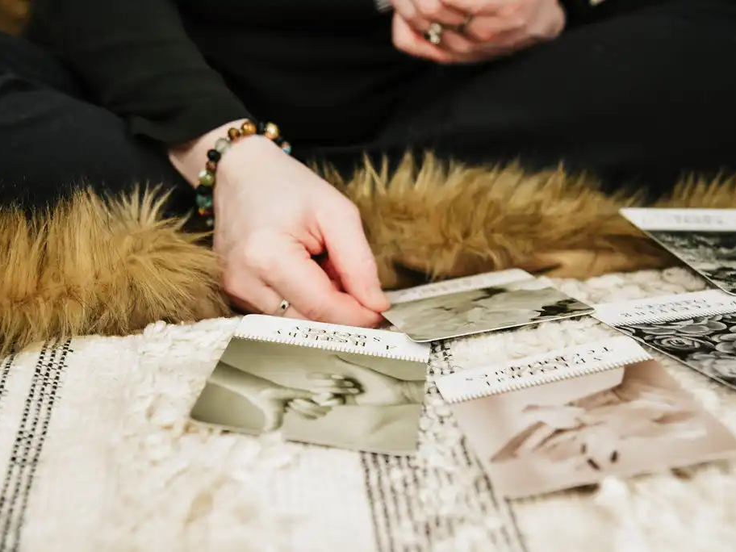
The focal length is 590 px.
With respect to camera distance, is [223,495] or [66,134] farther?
[66,134]

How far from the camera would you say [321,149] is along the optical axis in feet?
2.28

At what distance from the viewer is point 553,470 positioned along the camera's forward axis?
1.06 feet

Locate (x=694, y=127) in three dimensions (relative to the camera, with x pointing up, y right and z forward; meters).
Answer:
(0.17, 0.38, 0.67)

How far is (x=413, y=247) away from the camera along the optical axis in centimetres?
56

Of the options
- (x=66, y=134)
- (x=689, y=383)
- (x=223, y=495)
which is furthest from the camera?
(x=66, y=134)

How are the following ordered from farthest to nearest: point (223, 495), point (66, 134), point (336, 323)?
point (66, 134)
point (336, 323)
point (223, 495)

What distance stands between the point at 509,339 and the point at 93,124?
1.53 ft

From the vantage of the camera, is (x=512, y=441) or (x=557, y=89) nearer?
(x=512, y=441)

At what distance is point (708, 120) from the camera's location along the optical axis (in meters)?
0.68

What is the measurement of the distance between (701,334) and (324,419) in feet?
0.95

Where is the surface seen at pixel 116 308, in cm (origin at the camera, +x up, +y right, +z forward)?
(-3, -20, 47)

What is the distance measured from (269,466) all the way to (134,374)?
141 mm

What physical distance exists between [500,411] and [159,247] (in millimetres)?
315

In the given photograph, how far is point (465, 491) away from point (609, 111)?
0.51 metres

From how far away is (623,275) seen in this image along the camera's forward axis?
56 cm

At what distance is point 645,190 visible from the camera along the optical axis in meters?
0.68

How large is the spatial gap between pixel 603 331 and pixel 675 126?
1.14 ft

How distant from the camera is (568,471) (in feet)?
1.05

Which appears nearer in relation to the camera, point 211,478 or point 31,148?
point 211,478

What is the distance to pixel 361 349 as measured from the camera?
438 mm

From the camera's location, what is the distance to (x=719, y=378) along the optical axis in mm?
385

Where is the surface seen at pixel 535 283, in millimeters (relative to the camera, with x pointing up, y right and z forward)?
(-7, 152, 533)
